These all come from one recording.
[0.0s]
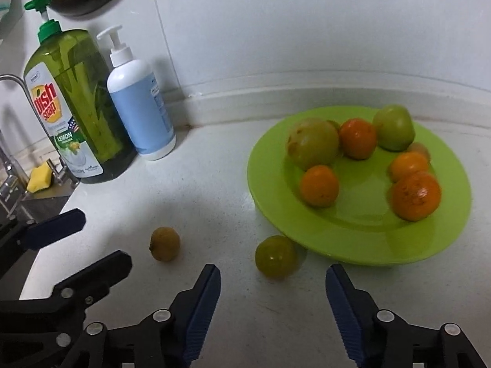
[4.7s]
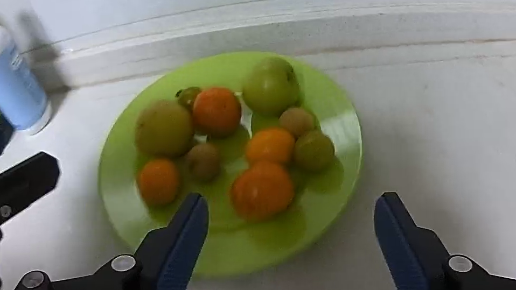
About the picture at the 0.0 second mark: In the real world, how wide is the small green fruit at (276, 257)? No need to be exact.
3 cm
